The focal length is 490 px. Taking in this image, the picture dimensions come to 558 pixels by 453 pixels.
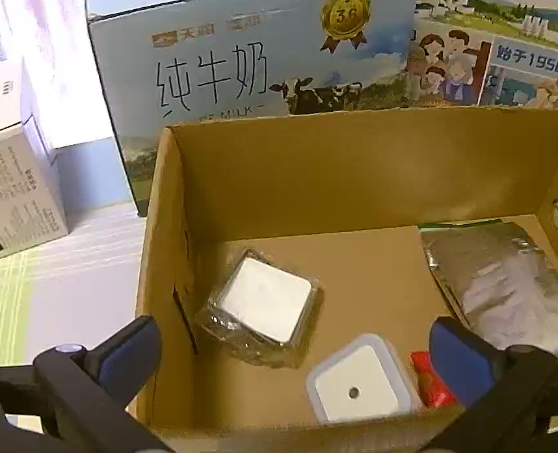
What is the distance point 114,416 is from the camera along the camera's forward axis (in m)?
0.073

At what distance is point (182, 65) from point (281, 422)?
0.869 ft

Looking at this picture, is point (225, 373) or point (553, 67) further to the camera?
point (553, 67)

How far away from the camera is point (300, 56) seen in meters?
0.376

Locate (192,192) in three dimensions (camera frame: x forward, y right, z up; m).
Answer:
(0.366, -0.066, 0.026)

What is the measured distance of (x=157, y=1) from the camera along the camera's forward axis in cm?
30.5

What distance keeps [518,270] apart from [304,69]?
232 millimetres

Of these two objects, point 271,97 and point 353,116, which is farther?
point 271,97

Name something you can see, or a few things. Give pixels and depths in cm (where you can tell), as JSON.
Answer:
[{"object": "clear-wrapped white square pack", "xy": [265, 294]}, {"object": "small white lidded container", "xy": [359, 388], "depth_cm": 28.5}, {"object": "open cardboard box", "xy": [362, 157], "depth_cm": 35.6}, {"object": "silver foil pouch", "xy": [505, 287], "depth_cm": 31.6}]

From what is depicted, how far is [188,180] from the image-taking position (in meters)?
0.356

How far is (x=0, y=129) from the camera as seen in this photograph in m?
0.326

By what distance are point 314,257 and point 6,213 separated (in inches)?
10.64

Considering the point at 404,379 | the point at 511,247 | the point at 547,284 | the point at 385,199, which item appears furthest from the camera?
the point at 385,199

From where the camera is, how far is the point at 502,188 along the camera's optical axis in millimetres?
394

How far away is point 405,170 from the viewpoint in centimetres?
36.9

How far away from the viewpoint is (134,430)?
7.0 cm

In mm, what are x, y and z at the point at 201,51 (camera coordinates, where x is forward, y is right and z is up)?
(341, -58, 129)

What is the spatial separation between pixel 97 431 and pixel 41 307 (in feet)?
1.159
